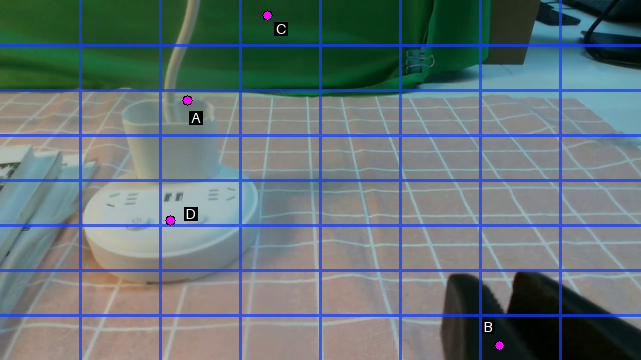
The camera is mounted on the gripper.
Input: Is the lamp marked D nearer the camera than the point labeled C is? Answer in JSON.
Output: {"result": true}
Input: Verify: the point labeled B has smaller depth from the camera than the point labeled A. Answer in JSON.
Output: {"result": true}
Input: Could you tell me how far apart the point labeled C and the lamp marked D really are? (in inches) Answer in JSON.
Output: {"result_in": 14.0}
